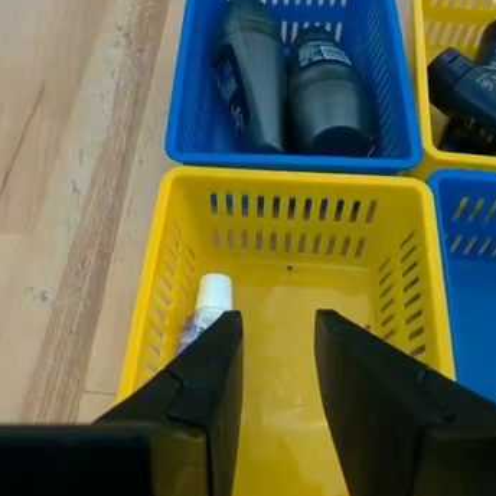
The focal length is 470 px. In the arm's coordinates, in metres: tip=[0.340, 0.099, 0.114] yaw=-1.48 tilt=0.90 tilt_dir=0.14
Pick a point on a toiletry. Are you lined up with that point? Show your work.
Toiletry: pixel (250, 72)
Where the gripper would land if lowered straight down: (271, 422)
Error right in the picture ≈ -0.006 m
Error up in the picture ≈ 0.167 m
Picture right, in the arm's axes = (cos(yaw), sin(yaw)) = (cos(-1.48), sin(-1.48)) = (0.091, -0.996)
Picture up, in the arm's axes = (-sin(yaw), cos(yaw)) = (0.996, 0.091)
Move = error right × picture right + error up × picture up = -0.006 × (0.091, -0.996) + 0.167 × (0.996, 0.091) = (0.166, 0.021) m
New position = tip + move = (0.340, 0.099) + (0.166, 0.021) = (0.506, 0.120) m
Distance to move = √(0.166² + 0.021²) = 0.167 m
Lined up (within 0.02 m)? 0.167 ≥ 0.02, so no
